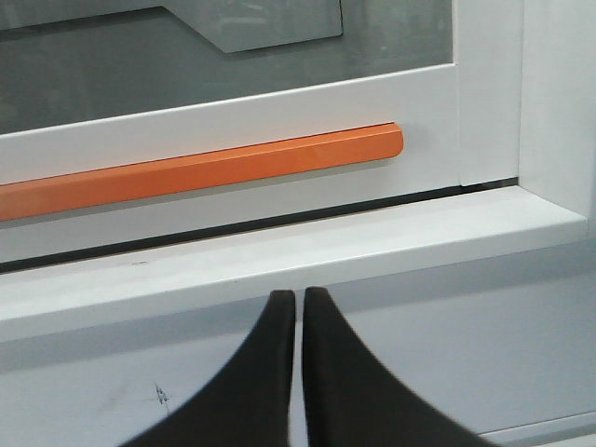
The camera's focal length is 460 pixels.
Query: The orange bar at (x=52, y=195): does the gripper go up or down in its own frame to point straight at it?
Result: Down.
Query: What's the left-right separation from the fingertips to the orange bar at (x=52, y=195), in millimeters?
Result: Left: 185 millimeters.
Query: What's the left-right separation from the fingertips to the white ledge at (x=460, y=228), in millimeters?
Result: Right: 131 millimeters.
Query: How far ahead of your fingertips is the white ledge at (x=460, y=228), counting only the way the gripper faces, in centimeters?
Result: 23.4 centimeters.
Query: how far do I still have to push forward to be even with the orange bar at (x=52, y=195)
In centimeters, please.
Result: 23.4 centimeters.
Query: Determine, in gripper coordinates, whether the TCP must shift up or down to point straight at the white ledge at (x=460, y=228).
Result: Down.
